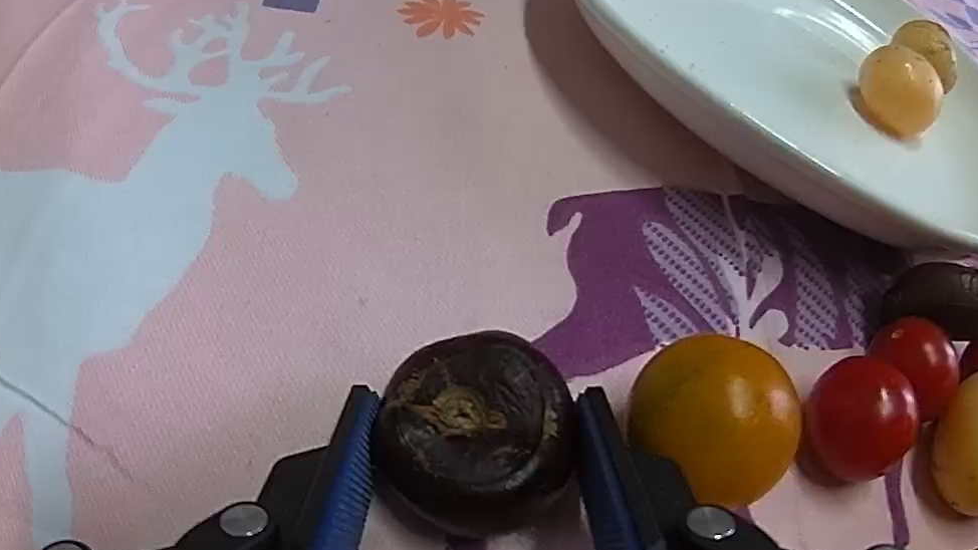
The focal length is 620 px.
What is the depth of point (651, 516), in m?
0.080
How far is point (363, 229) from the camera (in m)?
0.161
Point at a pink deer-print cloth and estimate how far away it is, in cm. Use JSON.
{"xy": [241, 238], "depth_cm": 15.2}
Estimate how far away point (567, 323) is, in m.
0.152
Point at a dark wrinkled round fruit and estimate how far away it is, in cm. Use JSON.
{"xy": [475, 433], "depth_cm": 10.8}
